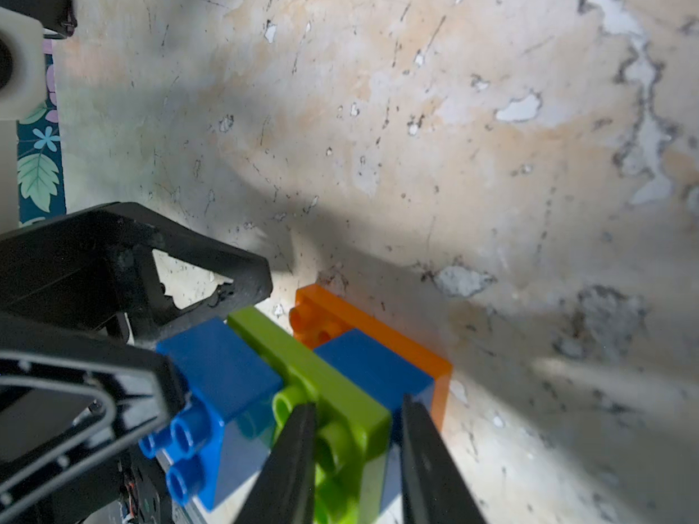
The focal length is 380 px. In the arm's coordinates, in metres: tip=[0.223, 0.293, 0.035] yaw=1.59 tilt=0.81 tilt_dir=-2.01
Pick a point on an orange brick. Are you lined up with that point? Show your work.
Orange brick: at (322, 314)
Going straight down, the gripper lands at: (416, 376)
Offset right in the image ≈ -0.031 m
Offset up in the image ≈ 0.014 m
Image right, in the arm's axes = (cos(yaw), sin(yaw)) = (cos(1.59), sin(1.59)) = (-0.019, 1.000)
Image up, in the arm's axes = (-sin(yaw), cos(yaw)) = (-1.000, -0.019)
Move = offset right × image right + offset up × image up = -0.031 × (-0.019, 1.000) + 0.014 × (-1.000, -0.019) = (-0.013, -0.031) m
Goal = tip + move = (0.223, 0.293) + (-0.013, -0.031) = (0.210, 0.262) m
Length of the move = √((-0.013)² + (-0.031)²) = 0.034 m
Lined up (within 0.02 m)? 0.034 ≥ 0.02, so no
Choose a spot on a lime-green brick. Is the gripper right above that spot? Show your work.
Lime-green brick: at (352, 418)
Going straight down, the gripper lands at: (416, 376)
Offset right in the image ≈ 0.007 m (measured in the arm's xy plane; from this camera angle, the point appears left of the landing spot)
Offset up in the image ≈ 0.009 m (measured in the arm's xy plane; from this camera angle, the point appears below the landing spot)
Image right, in the arm's axes = (cos(yaw), sin(yaw)) = (cos(1.59), sin(1.59)) = (-0.019, 1.000)
Image up, in the arm's axes = (-sin(yaw), cos(yaw)) = (-1.000, -0.019)
Move = offset right × image right + offset up × image up = 0.007 × (-0.019, 1.000) + 0.009 × (-1.000, -0.019) = (-0.009, 0.007) m
Goal = tip + move = (0.223, 0.293) + (-0.009, 0.007) = (0.214, 0.300) m
Length of the move = √((-0.009)² + 0.007²) = 0.011 m
Lined up (within 0.02 m)? 0.011 < 0.02, so yes
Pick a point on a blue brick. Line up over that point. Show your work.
Blue brick: at (217, 438)
Going straight down, the gripper lands at: (416, 376)
Offset right in the image ≈ -0.014 m
Offset up in the image ≈ 0.004 m
Image right, in the arm's axes = (cos(yaw), sin(yaw)) = (cos(1.59), sin(1.59)) = (-0.019, 1.000)
Image up, in the arm's axes = (-sin(yaw), cos(yaw)) = (-1.000, -0.019)
Move = offset right × image right + offset up × image up = -0.014 × (-0.019, 1.000) + 0.004 × (-1.000, -0.019) = (-0.004, -0.014) m
Goal = tip + move = (0.223, 0.293) + (-0.004, -0.014) = (0.219, 0.279) m
Length of the move = √((-0.004)² + (-0.014)²) = 0.015 m
Lined up before the move (within 0.02 m)? 0.015 < 0.02, so yes
